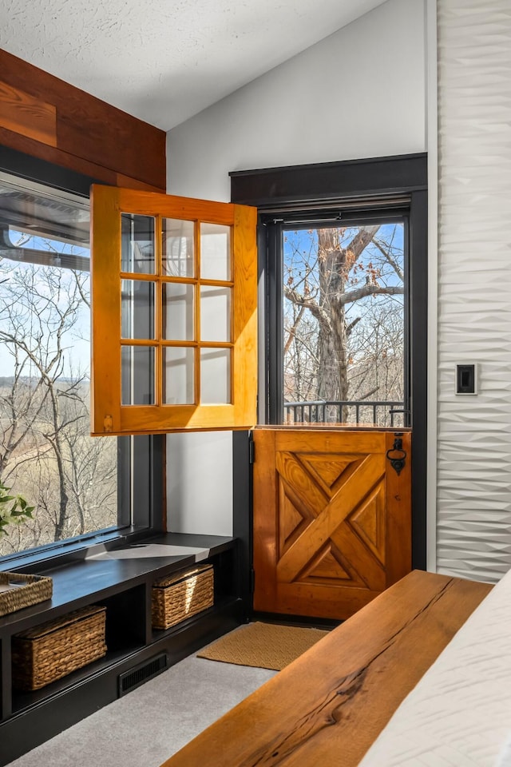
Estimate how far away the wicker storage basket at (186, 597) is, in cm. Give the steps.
Opposite edges: (151, 611), (214, 580)
Physical size ≈ 31.5 cm
Size in pixels = √((214 − 151)² + (611 − 580)²) = 70 px
Focal length ≈ 730 px
Depth = focal length × physical size ÷ size in pixels = 730 × 31.5 ÷ 70 = 328.5 cm
